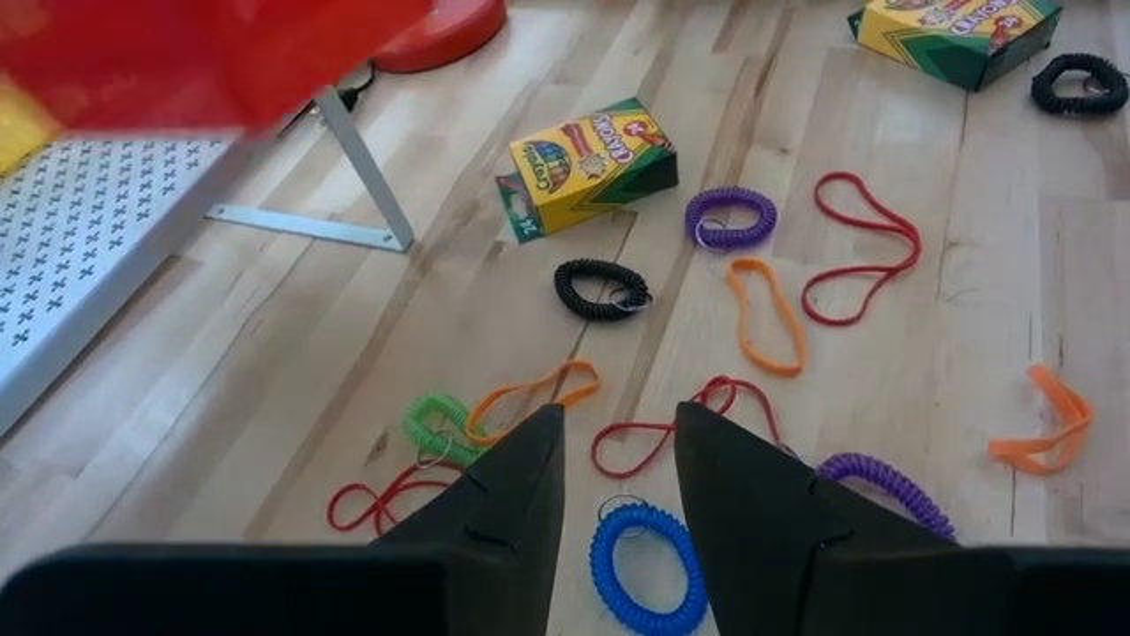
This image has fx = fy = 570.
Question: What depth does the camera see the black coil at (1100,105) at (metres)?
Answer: 0.339 metres.

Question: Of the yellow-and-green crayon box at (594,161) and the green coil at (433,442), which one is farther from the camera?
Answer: The yellow-and-green crayon box.

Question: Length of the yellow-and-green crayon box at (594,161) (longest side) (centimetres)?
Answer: 12.1 centimetres.

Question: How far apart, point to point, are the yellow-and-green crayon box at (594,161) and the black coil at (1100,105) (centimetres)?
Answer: 30.5 centimetres.

